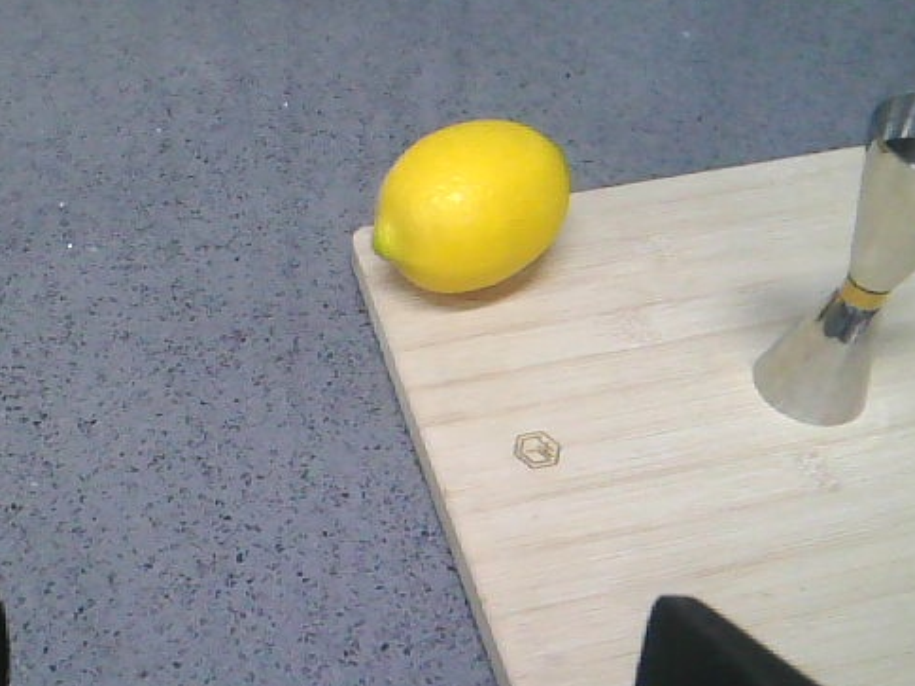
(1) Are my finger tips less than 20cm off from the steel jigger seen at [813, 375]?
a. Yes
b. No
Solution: b
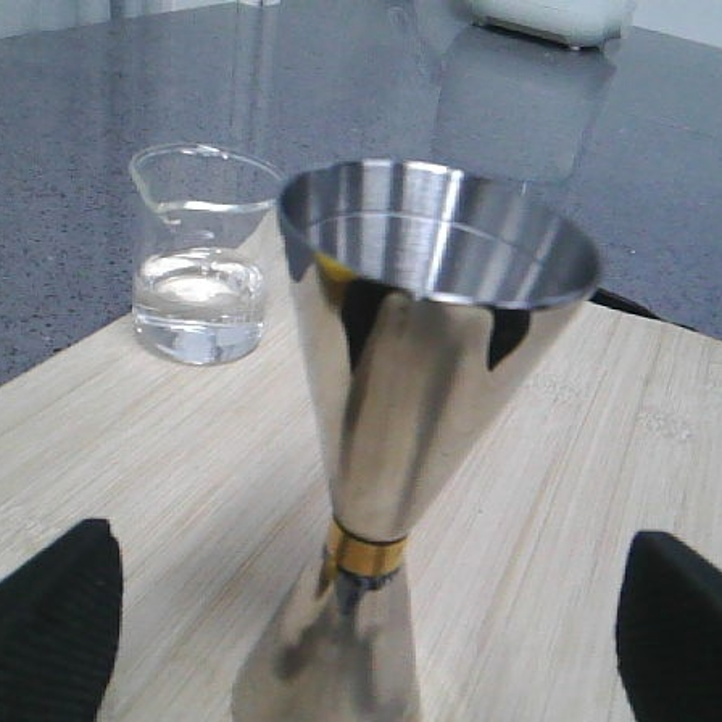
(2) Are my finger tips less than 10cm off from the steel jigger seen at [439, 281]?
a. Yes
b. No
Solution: a
